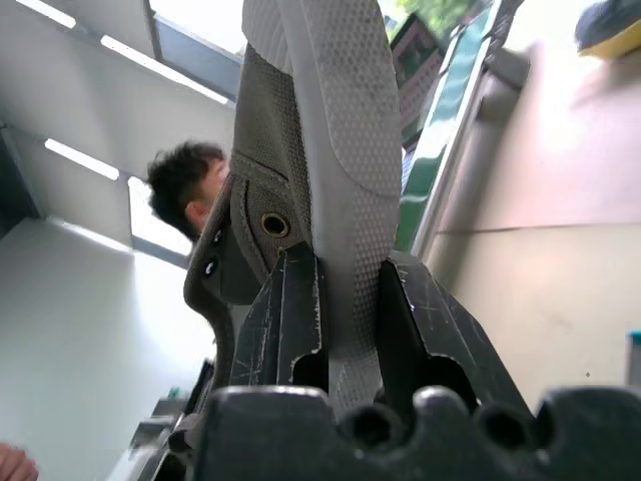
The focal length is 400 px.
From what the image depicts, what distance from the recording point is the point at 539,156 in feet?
1.380

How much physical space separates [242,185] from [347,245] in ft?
0.179

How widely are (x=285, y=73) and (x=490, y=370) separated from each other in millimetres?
70

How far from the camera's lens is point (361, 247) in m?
0.080

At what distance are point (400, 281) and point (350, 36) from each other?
0.151 feet

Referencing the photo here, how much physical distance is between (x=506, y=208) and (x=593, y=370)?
209 mm

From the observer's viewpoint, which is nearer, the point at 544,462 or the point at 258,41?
the point at 544,462

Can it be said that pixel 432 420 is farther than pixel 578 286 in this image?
No

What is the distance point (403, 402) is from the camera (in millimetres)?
69

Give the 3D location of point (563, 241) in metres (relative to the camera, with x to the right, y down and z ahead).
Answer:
(0.215, 0.001, 0.341)

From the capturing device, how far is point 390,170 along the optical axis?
0.258 feet

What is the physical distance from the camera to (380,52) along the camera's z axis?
74 mm

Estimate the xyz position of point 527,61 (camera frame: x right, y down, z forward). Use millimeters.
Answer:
(272, -231, 505)

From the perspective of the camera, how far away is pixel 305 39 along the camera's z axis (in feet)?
0.233

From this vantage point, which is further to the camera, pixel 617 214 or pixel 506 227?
pixel 506 227

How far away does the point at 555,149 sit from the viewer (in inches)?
15.82

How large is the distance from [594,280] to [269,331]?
1.041 ft

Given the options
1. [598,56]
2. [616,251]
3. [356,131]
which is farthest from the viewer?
[598,56]

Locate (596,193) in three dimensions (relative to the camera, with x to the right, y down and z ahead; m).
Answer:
(0.236, -0.039, 0.329)

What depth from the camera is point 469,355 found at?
6.3 centimetres

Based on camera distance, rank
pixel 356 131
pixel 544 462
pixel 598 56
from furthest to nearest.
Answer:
1. pixel 598 56
2. pixel 356 131
3. pixel 544 462

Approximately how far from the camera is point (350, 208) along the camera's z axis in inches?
3.03
